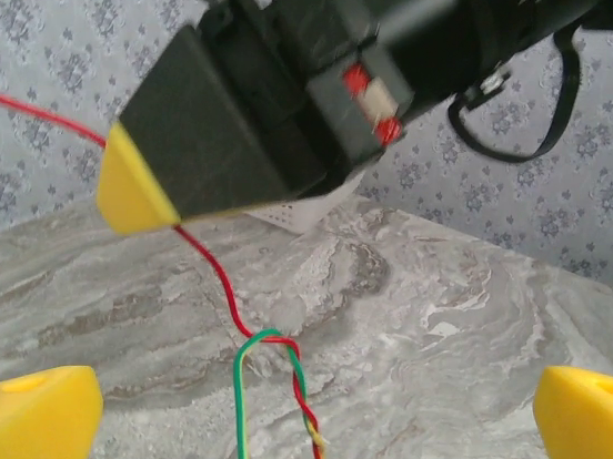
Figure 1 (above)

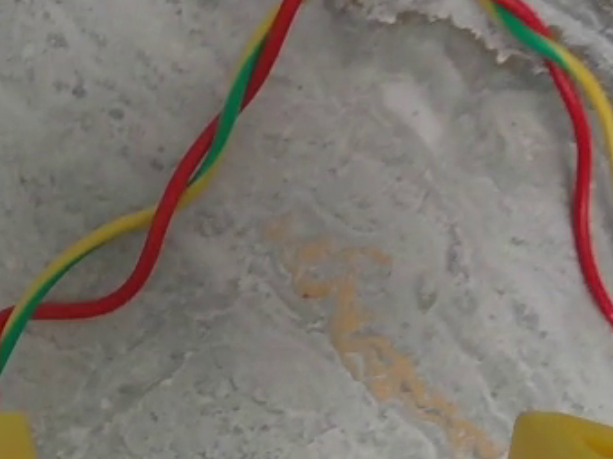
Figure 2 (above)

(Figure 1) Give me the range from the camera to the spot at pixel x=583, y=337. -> Approximately 47.8 centimeters
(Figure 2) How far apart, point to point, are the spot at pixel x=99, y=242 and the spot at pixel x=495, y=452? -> Approximately 9.4 centimeters
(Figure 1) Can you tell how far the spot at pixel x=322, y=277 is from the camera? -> Approximately 51.8 centimeters
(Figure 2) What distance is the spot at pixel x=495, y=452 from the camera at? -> Approximately 15.6 centimeters
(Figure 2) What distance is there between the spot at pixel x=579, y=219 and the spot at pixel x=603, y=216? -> Approximately 0.7 centimeters
